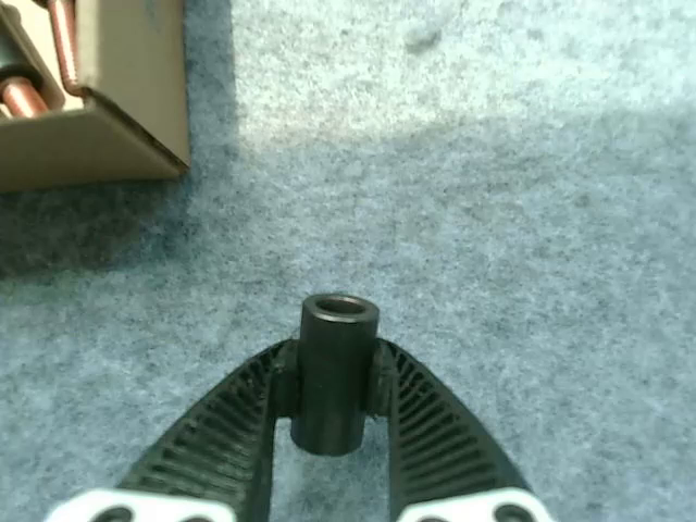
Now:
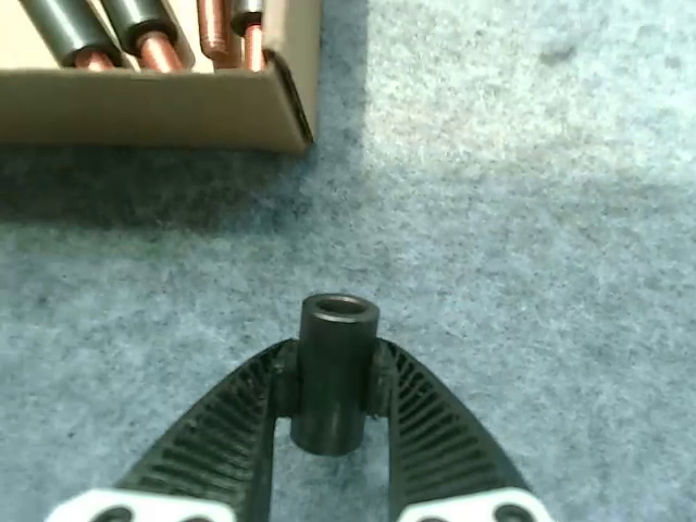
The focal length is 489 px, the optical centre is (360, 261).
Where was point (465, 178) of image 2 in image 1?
[348, 176]
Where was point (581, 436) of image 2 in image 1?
[490, 412]
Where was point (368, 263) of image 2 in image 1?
[262, 274]
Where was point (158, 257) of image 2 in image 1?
[54, 299]
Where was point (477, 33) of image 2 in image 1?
[343, 32]
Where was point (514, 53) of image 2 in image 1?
[381, 47]
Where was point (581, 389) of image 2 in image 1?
[484, 366]
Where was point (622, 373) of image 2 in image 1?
[522, 344]
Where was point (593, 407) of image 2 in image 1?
[498, 381]
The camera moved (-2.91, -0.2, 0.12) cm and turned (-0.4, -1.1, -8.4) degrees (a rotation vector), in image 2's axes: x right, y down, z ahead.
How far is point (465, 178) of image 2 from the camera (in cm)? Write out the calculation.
In image 1: (348, 176)
Lens distortion: small
Corrected for the turn = (348, 176) rotated by (0.4, 1.1, 8.4) degrees = (370, 172)
Shift in x = 370 - 465 = -95 px
Pixels from centre = 370 - 360 = 10 px
Depth = (focal length × move right - pixels from centre × move ahead) / shift = (489 × (-2.91) - 10 × 0.12) / (-95) = (-1422.99 - 1.2) / (-95) = -1424.19 / (-95) = 15.0 cm
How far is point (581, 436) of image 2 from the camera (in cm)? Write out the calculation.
In image 1: (490, 412)
Lens distortion: small
Corrected for the turn = (490, 412) rotated by (0.4, 1.1, 8.4) degrees = (476, 427)
Shift in x = 476 - 581 = -105 px
Pixels from centre = 476 - 360 = 116 px
Depth = (focal length × move right - pixels from centre × move ahead) / shift = (489 × (-2.91) - 116 × 0.12) / (-105) = (-1422.99 - 13.92) / (-105) = -1436.91 / (-105) = 13.7 cm
